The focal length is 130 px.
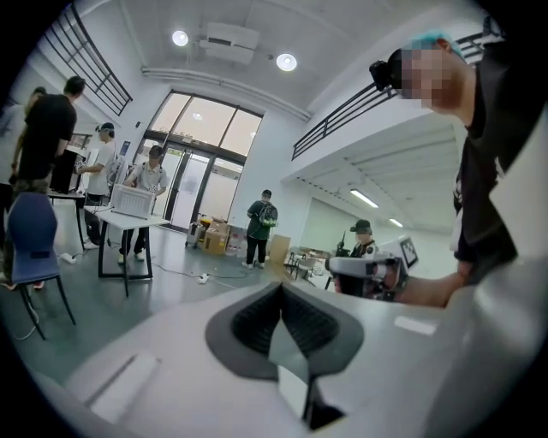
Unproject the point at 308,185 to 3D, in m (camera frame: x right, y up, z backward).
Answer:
(1.040, 1.167, -4.366)

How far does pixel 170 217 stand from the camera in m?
3.123

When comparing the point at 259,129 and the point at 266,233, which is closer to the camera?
the point at 266,233

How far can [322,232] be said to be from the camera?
4822 mm

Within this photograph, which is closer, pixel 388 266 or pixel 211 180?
pixel 388 266

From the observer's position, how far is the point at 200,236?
9.938ft

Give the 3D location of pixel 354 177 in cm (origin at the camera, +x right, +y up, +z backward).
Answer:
(172.3, 93.4, -261.5)

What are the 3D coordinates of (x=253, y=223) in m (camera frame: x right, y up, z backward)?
(-0.536, -0.108, -2.646)

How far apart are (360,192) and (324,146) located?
58.98 inches

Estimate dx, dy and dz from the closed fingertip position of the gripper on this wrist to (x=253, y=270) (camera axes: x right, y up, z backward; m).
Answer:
(-0.531, -1.044, -2.459)

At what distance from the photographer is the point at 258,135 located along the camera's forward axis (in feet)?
11.817

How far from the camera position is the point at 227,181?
12.111 feet

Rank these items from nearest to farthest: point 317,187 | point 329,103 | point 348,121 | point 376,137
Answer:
point 376,137, point 348,121, point 329,103, point 317,187

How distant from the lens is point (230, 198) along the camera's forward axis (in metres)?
3.745

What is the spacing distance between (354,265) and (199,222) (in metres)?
3.848

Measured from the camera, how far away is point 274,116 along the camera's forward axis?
3680mm

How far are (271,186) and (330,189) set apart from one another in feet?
6.911

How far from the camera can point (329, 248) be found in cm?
496.7

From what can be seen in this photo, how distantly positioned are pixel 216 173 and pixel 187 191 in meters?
1.016

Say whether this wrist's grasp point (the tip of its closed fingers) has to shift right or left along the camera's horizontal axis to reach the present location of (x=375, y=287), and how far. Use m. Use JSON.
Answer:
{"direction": "right", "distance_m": 0.173}

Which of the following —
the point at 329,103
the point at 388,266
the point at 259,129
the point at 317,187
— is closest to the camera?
the point at 388,266

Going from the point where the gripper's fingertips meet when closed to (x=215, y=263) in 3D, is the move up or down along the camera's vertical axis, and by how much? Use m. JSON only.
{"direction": "down", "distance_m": 0.827}

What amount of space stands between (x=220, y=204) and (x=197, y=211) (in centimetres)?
71.9

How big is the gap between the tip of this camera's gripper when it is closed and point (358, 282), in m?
0.174

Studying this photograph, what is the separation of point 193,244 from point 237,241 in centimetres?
102.9

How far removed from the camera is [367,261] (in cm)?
18.3

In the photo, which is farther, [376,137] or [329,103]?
[329,103]
